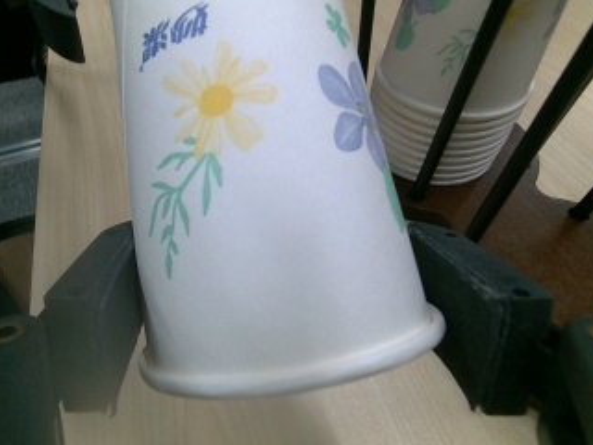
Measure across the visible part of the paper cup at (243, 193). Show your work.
Actual span ~ 4.3 cm
Opposite edges: (133, 202), (392, 183)
Apparent span = sqrt((392 - 133)**2 + (202 - 183)**2) = 260 px
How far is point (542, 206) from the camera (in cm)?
19.8
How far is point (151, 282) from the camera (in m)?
0.063
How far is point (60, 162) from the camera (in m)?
0.262
